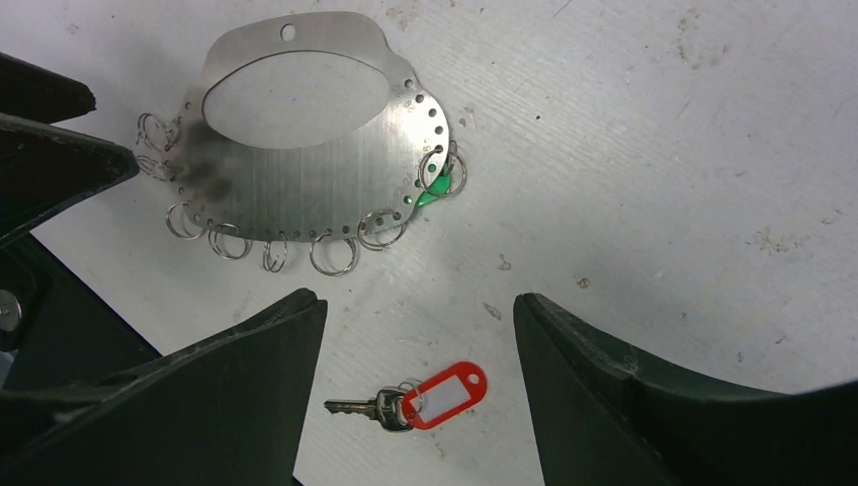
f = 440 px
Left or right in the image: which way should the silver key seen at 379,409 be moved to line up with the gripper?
Right
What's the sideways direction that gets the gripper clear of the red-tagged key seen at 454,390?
Left
